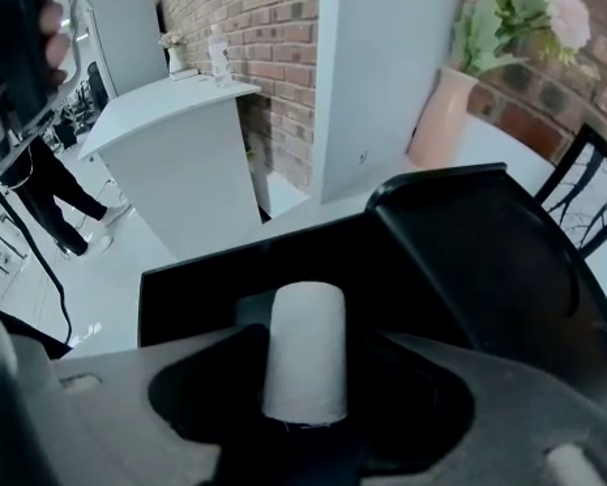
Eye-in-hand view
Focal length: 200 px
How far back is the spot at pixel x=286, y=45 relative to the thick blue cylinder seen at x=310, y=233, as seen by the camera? thick blue cylinder not visible
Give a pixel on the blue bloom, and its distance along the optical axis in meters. not in view
